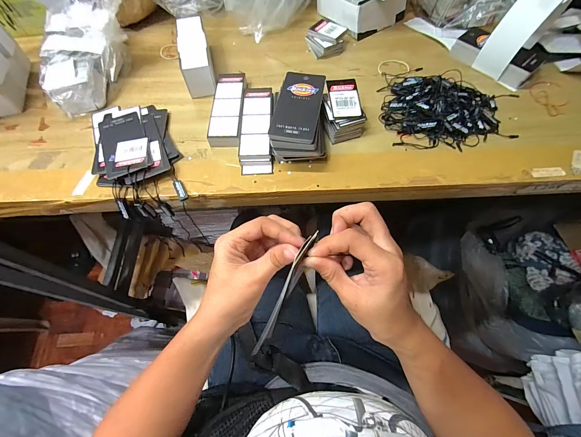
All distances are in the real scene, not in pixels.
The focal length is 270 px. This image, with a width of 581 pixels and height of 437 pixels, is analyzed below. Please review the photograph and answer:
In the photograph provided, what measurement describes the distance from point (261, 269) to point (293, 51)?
0.38m

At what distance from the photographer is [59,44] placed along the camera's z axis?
363 mm

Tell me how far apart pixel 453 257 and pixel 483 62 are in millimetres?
624

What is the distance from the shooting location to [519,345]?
0.67 metres

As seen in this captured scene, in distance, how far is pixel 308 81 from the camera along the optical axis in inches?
13.27

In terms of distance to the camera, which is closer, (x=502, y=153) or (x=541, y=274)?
(x=502, y=153)

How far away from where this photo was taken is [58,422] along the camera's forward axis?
1.120ft

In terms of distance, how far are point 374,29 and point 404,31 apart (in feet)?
0.16

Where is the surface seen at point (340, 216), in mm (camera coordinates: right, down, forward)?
(40, -2, 219)

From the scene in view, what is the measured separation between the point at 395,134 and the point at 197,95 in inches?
10.71

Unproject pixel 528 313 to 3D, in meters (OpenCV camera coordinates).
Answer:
(0.603, 0.241, 0.695)

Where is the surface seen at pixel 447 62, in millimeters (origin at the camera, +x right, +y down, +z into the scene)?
(236, -233, 412)

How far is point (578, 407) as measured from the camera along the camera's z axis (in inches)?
21.19

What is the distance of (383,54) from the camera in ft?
1.40

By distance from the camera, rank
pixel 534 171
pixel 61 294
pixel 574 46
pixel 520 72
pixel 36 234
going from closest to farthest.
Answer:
pixel 534 171, pixel 520 72, pixel 574 46, pixel 61 294, pixel 36 234

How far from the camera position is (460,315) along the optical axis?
2.611ft

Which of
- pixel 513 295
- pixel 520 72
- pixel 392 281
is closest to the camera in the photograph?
pixel 392 281

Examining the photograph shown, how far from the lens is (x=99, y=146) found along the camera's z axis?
33.2 cm

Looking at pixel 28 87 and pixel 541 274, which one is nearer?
pixel 28 87

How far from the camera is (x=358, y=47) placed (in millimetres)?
436

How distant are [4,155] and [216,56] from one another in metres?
0.31

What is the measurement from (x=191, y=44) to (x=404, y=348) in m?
0.44

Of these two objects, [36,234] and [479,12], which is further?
[36,234]
